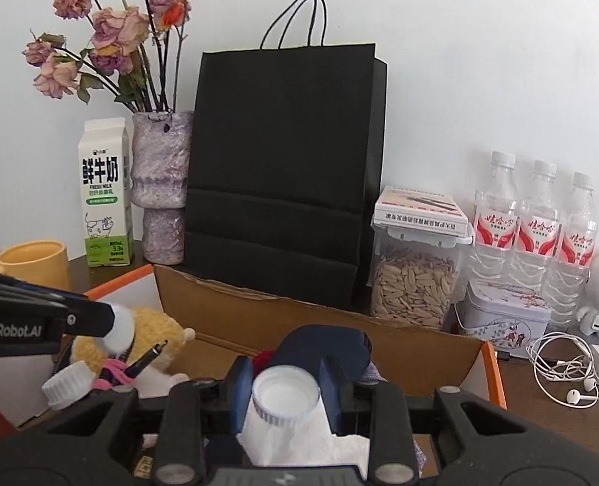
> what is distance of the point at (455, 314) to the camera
0.444 m or so.
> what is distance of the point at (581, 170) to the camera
0.404 m or so.
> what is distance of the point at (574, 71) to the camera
0.376 m or so.
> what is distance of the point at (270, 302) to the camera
0.322 m or so.
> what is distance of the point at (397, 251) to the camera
0.426 m or so.
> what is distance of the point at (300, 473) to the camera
0.054 m or so.
